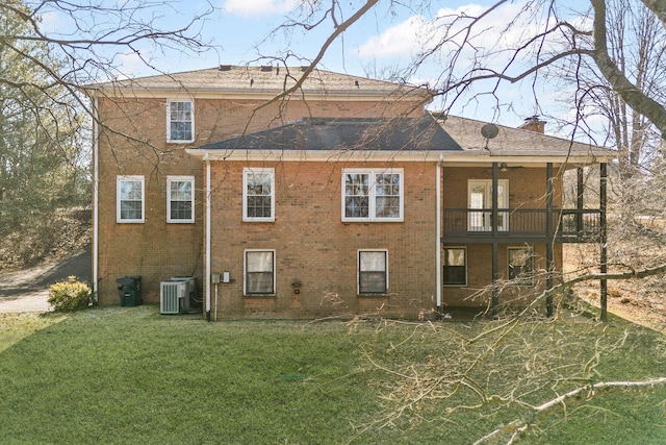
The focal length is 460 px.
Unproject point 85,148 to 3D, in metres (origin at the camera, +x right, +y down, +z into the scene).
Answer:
(-3.42, -1.02, 6.30)

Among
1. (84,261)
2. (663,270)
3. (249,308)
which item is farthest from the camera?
(84,261)

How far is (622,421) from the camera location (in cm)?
725

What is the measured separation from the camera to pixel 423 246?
42.3 ft

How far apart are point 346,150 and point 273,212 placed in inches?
327

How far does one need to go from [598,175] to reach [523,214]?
249cm

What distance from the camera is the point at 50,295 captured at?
1429cm

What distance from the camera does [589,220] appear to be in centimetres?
1372

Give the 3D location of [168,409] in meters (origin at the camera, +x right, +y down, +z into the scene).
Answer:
(-2.71, 3.06, 7.48)

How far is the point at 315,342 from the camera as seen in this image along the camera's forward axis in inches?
408

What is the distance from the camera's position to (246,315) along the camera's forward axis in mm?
12773

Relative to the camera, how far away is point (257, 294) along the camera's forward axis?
42.1ft

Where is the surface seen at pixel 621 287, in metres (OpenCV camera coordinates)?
(9.70, 2.17, 15.30)

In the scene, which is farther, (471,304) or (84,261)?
(84,261)

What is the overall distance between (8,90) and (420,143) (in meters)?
9.49

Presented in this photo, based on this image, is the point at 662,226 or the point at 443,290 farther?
the point at 443,290

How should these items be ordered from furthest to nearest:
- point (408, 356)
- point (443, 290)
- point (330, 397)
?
point (443, 290) → point (408, 356) → point (330, 397)

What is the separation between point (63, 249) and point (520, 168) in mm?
24226

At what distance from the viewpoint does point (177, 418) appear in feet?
23.7

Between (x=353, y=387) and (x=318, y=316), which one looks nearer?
(x=353, y=387)

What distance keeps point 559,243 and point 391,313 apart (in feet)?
18.5

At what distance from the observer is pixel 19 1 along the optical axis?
500 centimetres

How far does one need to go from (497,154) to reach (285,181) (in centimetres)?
594
